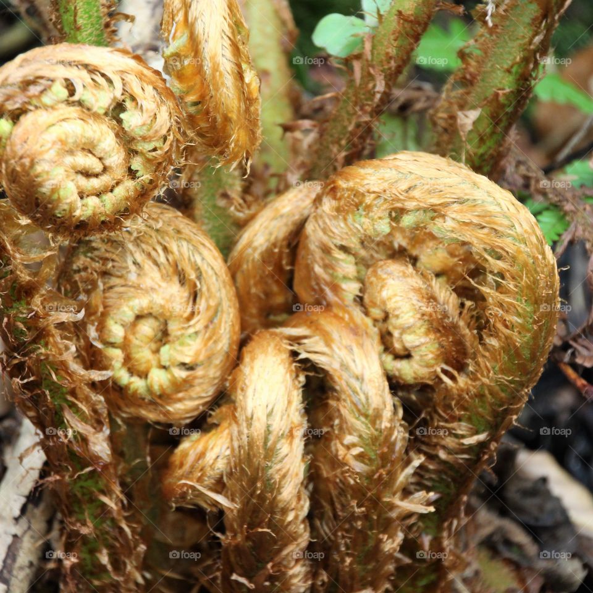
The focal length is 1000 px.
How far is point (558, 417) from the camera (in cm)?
25.9
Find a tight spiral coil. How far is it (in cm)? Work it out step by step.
Pixel: (418, 309)
Edge pixels: (362, 164), (446, 578)
Apparent span = √((446 - 362)² + (578 - 164)²) = 422 px
True span ≈ 8.8 cm
Depth = focal length · true span / apparent span = 1000 · 8.8 / 422 = 20.9 cm
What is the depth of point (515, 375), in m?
0.205
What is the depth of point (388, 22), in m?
0.222
